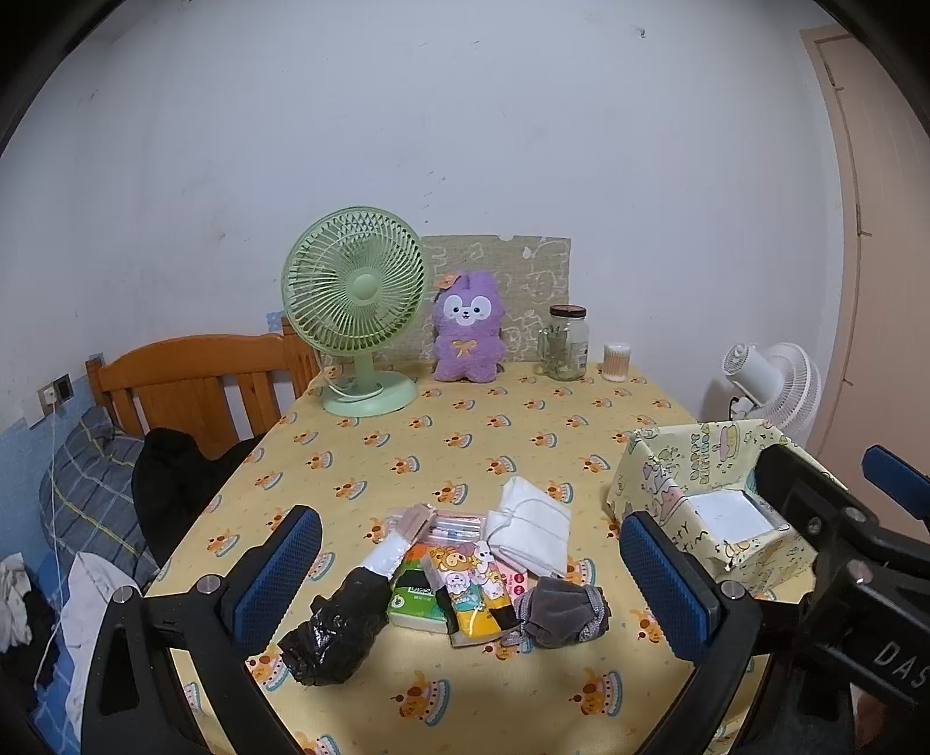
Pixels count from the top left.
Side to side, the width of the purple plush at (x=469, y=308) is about 120 mm.
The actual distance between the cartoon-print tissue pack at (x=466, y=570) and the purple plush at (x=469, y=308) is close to 518 mm.
